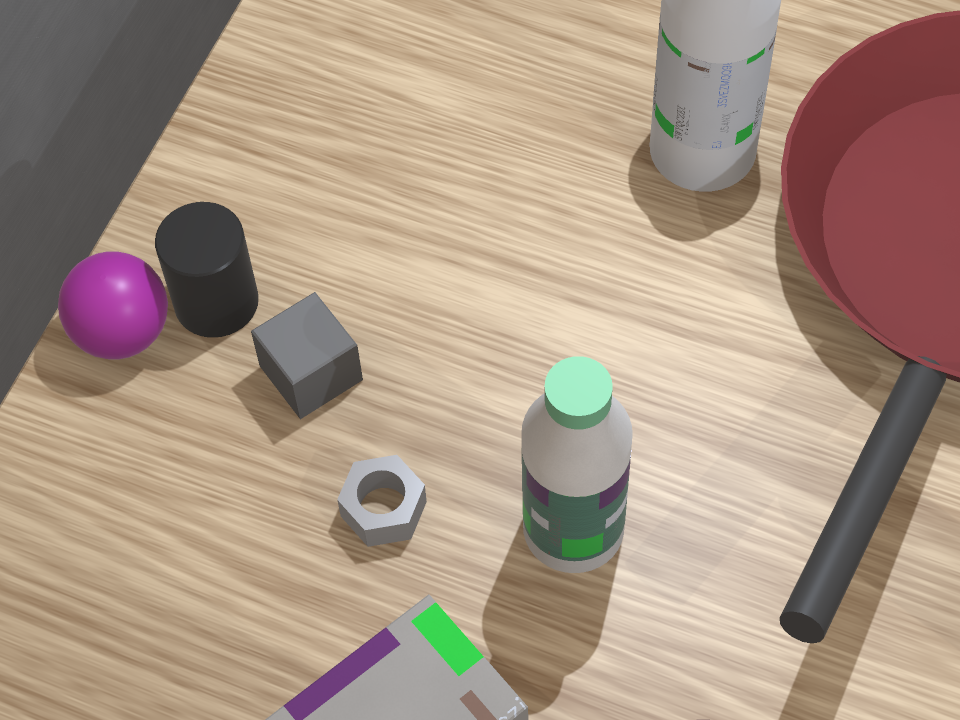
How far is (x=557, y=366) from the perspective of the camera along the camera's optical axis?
0.89 metres

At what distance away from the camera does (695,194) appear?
3.659ft

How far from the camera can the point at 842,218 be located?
1.10 metres

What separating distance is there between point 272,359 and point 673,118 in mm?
249

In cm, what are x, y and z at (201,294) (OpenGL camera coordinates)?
(-14.4, 3.4, -103.8)

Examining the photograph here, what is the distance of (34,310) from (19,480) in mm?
264

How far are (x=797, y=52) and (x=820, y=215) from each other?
11.7 centimetres

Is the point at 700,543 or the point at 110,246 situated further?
the point at 110,246

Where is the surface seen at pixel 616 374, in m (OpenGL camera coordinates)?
(0.072, -0.008, -1.061)

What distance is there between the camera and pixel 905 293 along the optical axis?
107.6 centimetres

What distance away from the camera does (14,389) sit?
3.497ft

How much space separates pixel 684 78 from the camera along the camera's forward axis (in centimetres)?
103.6

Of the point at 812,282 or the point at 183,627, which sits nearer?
the point at 183,627

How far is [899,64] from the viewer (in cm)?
112.2

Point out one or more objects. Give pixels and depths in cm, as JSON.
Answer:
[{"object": "bottle", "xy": [575, 468], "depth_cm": 91.1}, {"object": "cylinder", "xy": [207, 269], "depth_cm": 102.4}]

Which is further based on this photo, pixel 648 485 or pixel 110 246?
pixel 110 246

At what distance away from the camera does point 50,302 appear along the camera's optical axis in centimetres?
130.1

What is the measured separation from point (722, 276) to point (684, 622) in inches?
7.95
